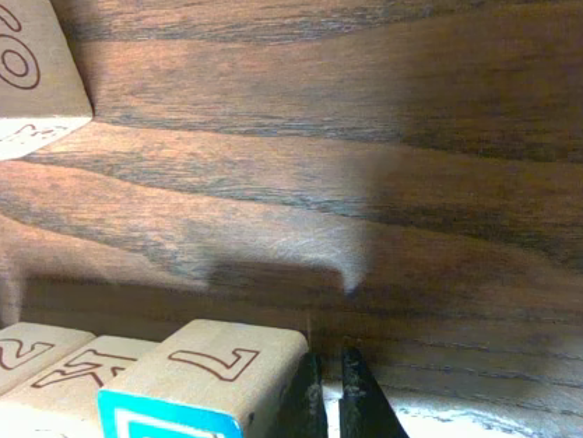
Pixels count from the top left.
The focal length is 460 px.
[request] Measure the point at (190,53) to the point at (34,228), straight line. [cm]
[reply] 6.7 cm
[request] Measure the point at (294,205) to the point at (126,232), straight line. [cm]
[reply] 4.5 cm
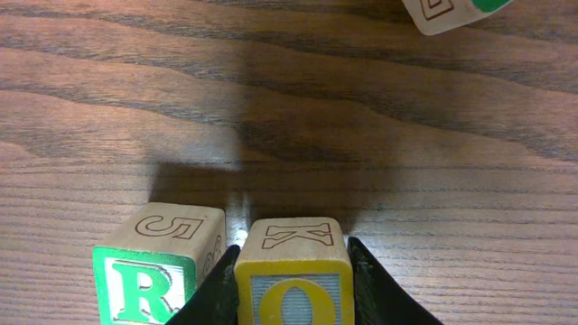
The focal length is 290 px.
[request] Measure the point at (547,18) to the point at (298,49), straight line. [cm]
[reply] 7.1 cm
[request] Measure the point at (112,46) to the point at (296,41), straight line. [cm]
[reply] 6.0 cm
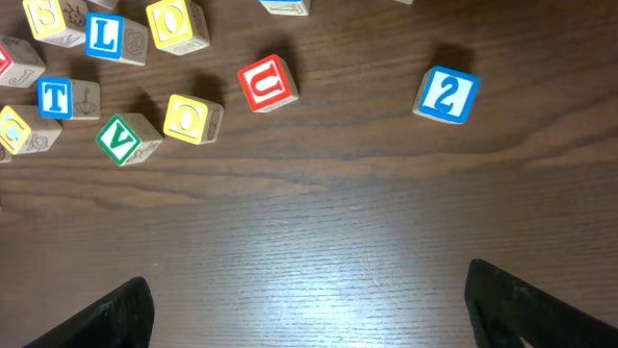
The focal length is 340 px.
[request] Measure the point at (433,57) to the point at (439,130), straight line. [cm]
[reply] 5.1 cm
[request] Measure the point at (541,90) to the point at (580,96), straight line. [cm]
[reply] 2.4 cm
